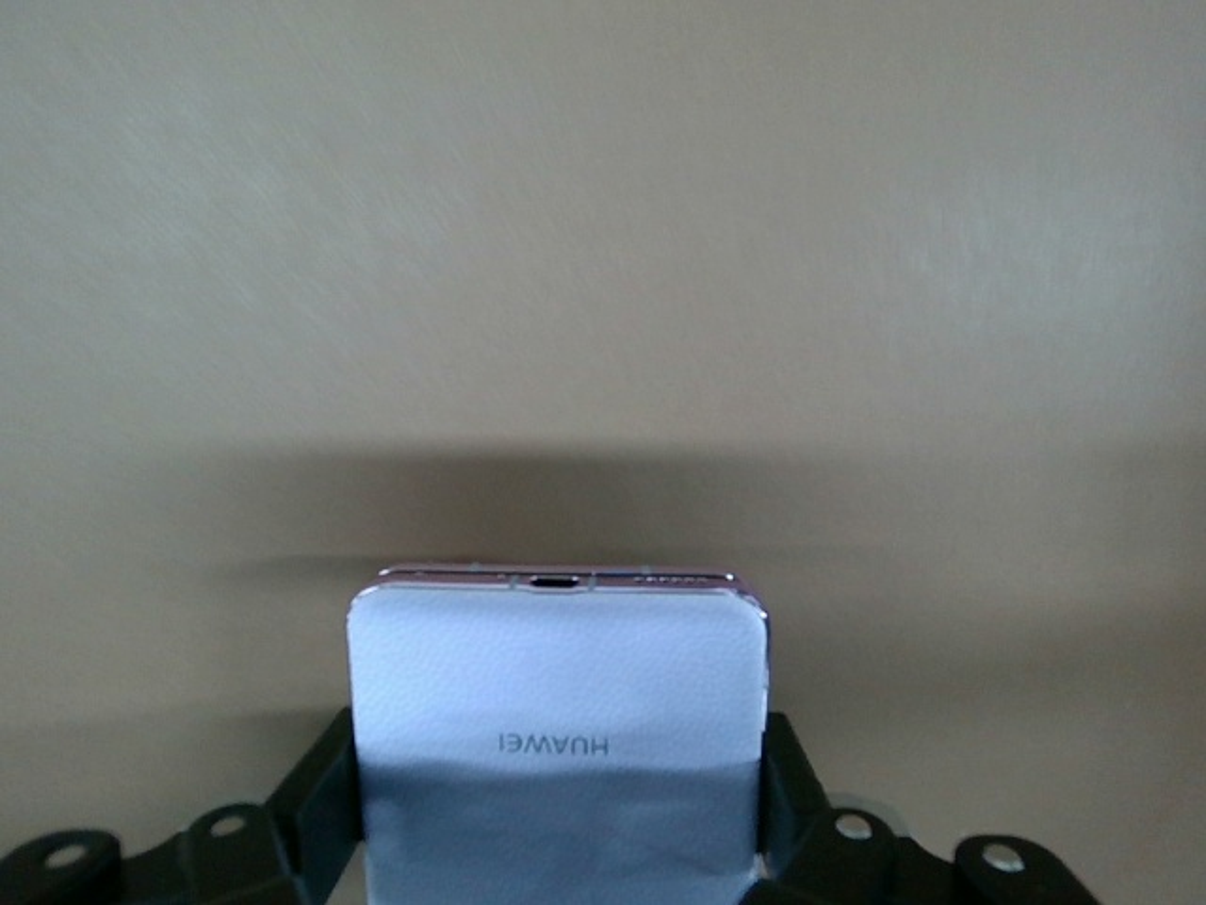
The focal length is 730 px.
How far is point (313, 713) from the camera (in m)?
0.167
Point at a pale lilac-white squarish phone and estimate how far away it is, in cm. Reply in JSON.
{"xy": [558, 721], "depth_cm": 12.4}
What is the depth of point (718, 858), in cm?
12.8
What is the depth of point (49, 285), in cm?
14.3
